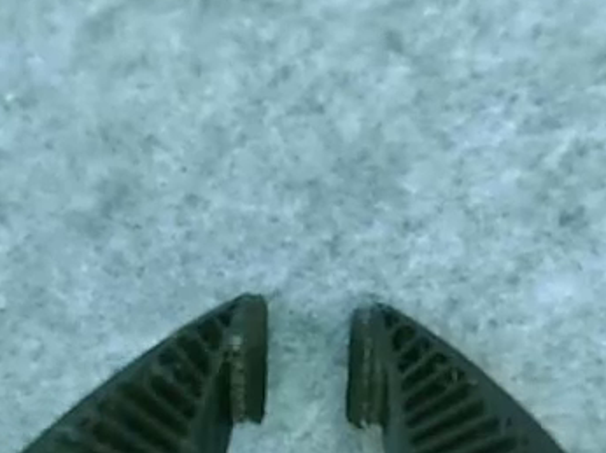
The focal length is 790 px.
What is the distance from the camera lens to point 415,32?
4.06 inches

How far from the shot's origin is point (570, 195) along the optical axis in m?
0.111

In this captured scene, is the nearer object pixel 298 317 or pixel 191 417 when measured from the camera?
pixel 191 417

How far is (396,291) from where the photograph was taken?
0.393 feet

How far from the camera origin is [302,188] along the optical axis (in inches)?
4.46

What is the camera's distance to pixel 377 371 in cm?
10.9

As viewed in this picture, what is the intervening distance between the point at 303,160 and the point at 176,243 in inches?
0.92

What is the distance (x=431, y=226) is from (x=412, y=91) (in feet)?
0.067

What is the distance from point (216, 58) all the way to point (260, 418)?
51 mm

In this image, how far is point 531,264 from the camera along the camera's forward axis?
0.116m

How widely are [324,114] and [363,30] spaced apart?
0.042ft

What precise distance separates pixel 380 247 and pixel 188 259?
0.029 metres

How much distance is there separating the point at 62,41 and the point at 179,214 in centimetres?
2.9

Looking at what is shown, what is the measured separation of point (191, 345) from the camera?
10.9cm

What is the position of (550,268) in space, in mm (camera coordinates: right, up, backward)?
(36, -6, -116)

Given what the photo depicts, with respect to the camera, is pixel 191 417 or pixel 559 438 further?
pixel 559 438

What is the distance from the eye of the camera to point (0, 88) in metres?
0.112

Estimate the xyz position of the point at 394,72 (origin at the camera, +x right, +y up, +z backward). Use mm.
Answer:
(12, 21, -106)

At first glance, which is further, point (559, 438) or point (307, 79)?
point (559, 438)

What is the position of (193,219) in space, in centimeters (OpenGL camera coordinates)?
(-1.6, 0.1, -11.6)

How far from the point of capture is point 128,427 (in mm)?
96
